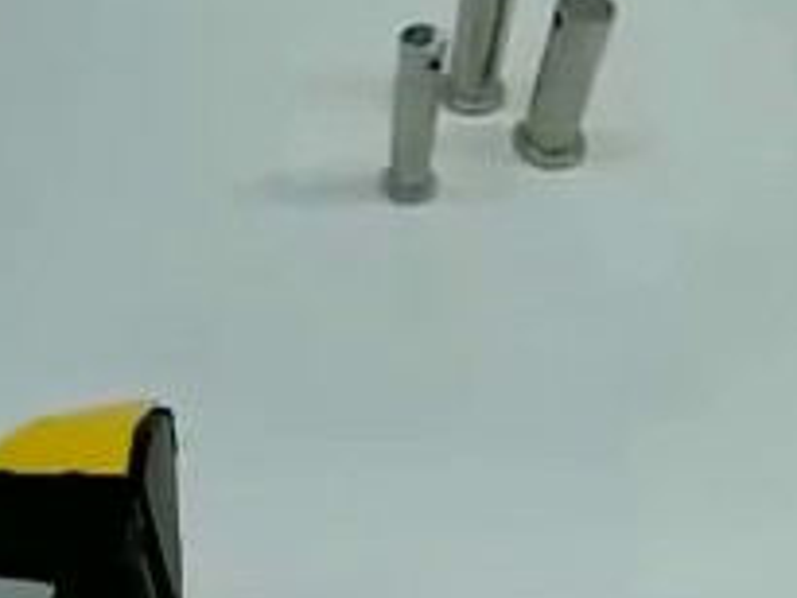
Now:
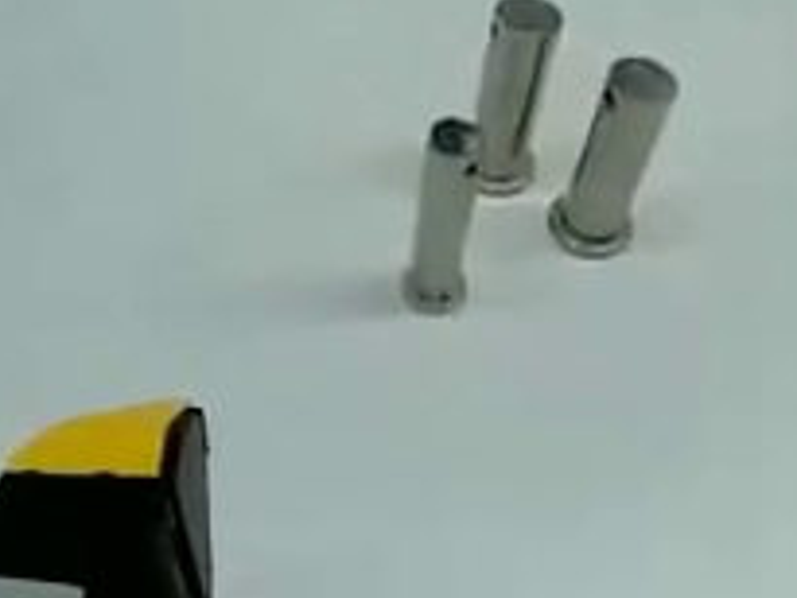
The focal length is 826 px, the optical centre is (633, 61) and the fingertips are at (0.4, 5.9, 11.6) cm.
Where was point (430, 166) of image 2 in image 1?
[402, 71]
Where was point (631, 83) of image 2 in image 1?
[577, 7]
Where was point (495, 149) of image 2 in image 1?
[467, 72]
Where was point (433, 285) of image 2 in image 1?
[406, 179]
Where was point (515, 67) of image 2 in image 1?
[483, 1]
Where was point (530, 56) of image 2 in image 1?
out of view
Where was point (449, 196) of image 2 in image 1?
[417, 91]
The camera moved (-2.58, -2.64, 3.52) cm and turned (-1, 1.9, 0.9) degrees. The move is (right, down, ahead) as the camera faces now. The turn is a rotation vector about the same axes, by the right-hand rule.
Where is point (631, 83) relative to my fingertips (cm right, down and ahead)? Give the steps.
Match in image 1: (577, 7)
Lens distortion: small
With the camera's turn undone = (577, 7) rotated by (1, -1.9, -0.9) degrees = (548, -7)
Disparity in y = -7 - 83 = -90 px
Pixels from centre = -7 - 61 = -68 px
Depth = (focal length · move down - pixels from centre · move ahead) / disparity = (826 · (-2.64) - (-68) · 3.52) / (-90) = (-2180.64 - (-239.36)) / (-90) = -1941.28 / (-90) = 21.6 cm
Right of the camera = (x - centre x) · depth / focal length = (631 - 633) · 21.6 / 826 = -0.1 cm
Down from the camera = (y - centre y) · depth / focal length = (83 - 61) · 21.6 / 826 = 0.6 cm
Offset = (right, down, depth) - fingertips = (-0.1, 0.6, 21.6) - (0.4, 5.9, 11.6) = (-0.5, -5.3, 10.0) cm
Between the fingers? no
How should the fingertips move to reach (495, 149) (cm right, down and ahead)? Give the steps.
Match in image 1: (467, 72)
Lens distortion: small
With the camera's turn undone = (467, 72) rotated by (1, -1.9, -0.9) degrees = (438, 60)
Disparity in y = 60 - 149 = -89 px
Pixels from centre = 60 - 61 = -1 px
Depth = (focal length · move down - pixels from centre · move ahead) / disparity = (826 · (-2.64) - (-1) · 3.52) / (-89) = (-2180.64 - (-3.52)) / (-89) = -2177.12 / (-89) = 24.5 cm
Right of the camera = (x - centre x) · depth / focal length = (495 - 633) · 24.5 / 826 = -4.1 cm
Down from the camera = (y - centre y) · depth / focal length = (149 - 61) · 24.5 / 826 = 2.6 cm
Offset = (right, down, depth) - fingertips = (-4.1, 2.6, 24.5) - (0.4, 5.9, 11.6) = (-4.5, -3.3, 12.9) cm
Between the fingers? no
